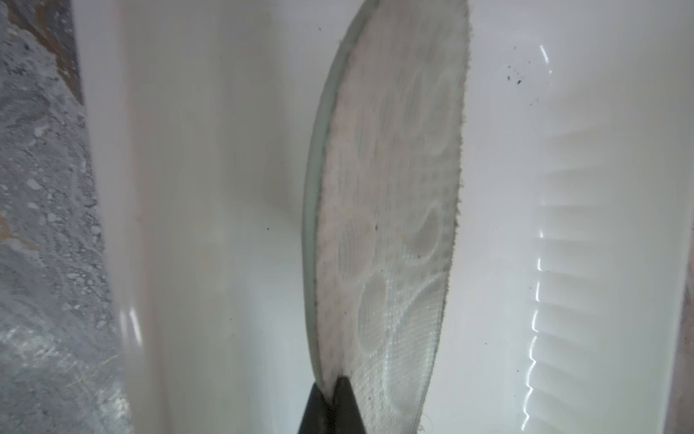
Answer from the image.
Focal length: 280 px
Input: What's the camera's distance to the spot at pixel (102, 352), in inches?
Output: 4.4 inches.
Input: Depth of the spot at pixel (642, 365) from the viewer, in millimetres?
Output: 164 millimetres.
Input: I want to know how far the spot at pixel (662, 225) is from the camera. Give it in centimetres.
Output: 15.3 centimetres.
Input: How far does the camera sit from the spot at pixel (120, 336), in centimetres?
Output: 11.4 centimetres.
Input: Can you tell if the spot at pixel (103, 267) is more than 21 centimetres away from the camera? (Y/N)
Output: N.
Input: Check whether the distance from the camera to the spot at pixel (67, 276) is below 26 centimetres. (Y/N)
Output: Y.
